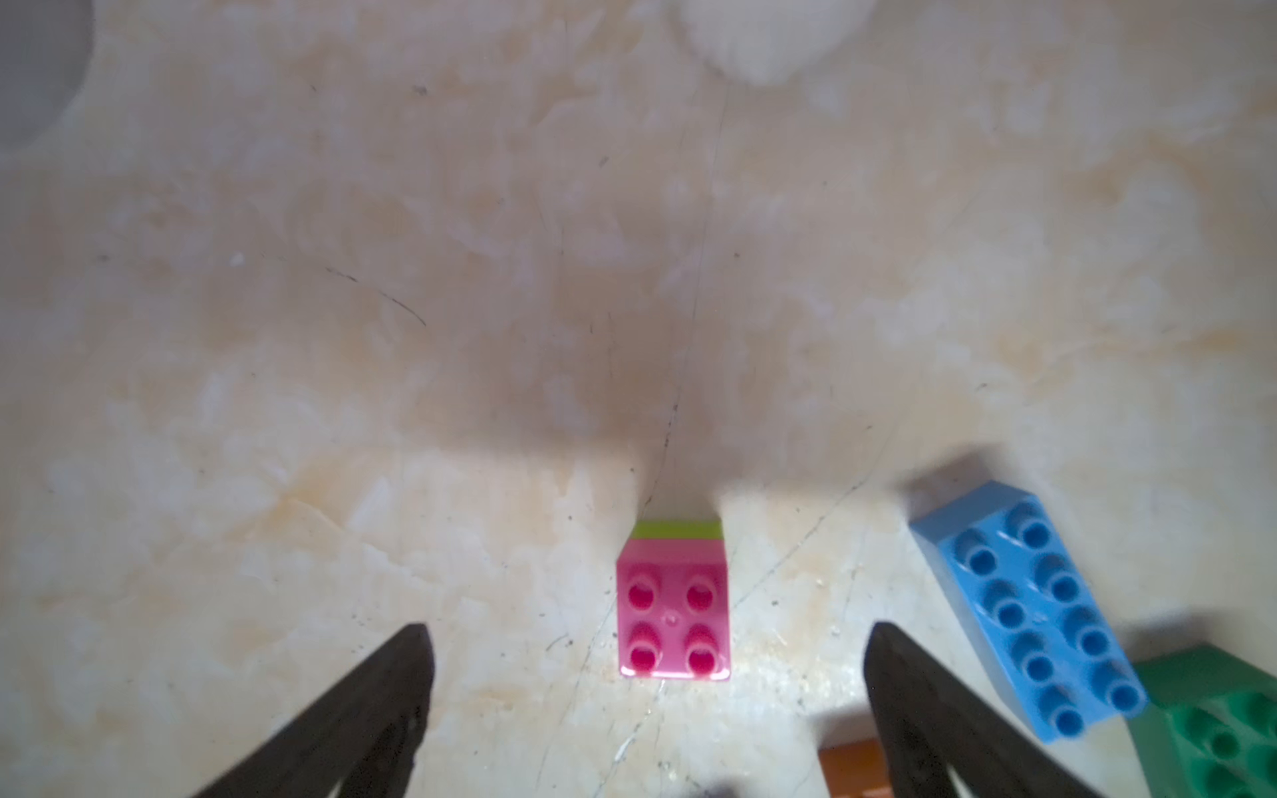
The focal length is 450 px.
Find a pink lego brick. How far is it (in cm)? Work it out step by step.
Position in the image: (671, 574)
Edges: (617, 609), (728, 607)
Size in pixels = √((728 - 617)² + (609 - 607)²) = 111 px
Actual size ≈ 3.1 cm
Depth = focal length × actual size / size in pixels = 450 × 3.1 / 111 = 12.6 cm
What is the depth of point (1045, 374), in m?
0.148
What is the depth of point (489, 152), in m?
0.169
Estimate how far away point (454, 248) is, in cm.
17.1
